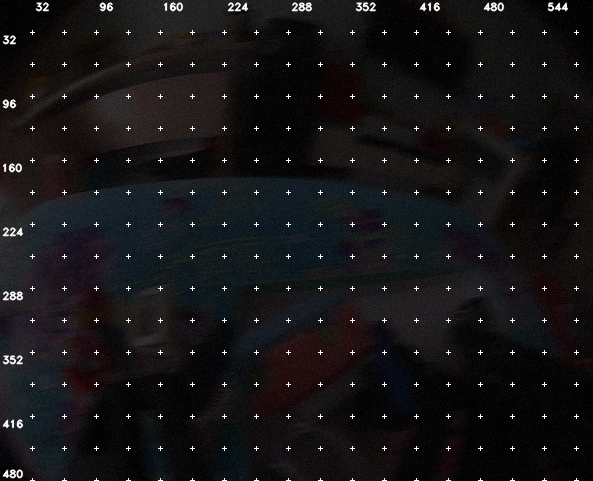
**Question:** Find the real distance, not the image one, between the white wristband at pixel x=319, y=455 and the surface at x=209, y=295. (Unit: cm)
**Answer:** 15.7

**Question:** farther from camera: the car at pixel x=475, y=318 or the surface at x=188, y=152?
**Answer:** surface at x=188, y=152

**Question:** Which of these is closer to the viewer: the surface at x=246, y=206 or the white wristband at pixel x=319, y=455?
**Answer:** white wristband at pixel x=319, y=455

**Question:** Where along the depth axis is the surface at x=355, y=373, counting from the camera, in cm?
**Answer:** 13.1

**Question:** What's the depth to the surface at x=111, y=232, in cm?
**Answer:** 21.4

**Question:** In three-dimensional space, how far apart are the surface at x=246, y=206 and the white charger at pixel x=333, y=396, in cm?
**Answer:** 23.5

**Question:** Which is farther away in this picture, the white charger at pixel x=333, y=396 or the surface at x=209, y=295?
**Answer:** surface at x=209, y=295

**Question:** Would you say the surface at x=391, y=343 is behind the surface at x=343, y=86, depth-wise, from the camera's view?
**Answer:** no

